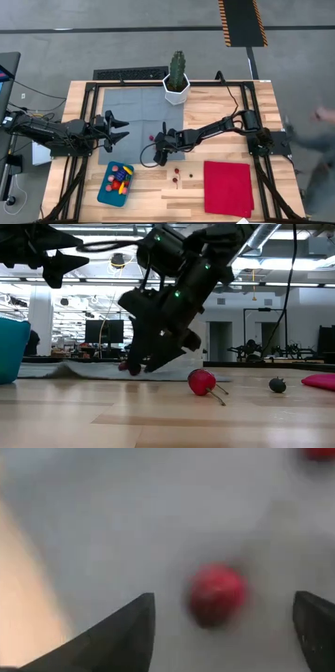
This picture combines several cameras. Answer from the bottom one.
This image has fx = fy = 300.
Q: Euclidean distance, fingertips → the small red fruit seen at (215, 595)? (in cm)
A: 0.4 cm
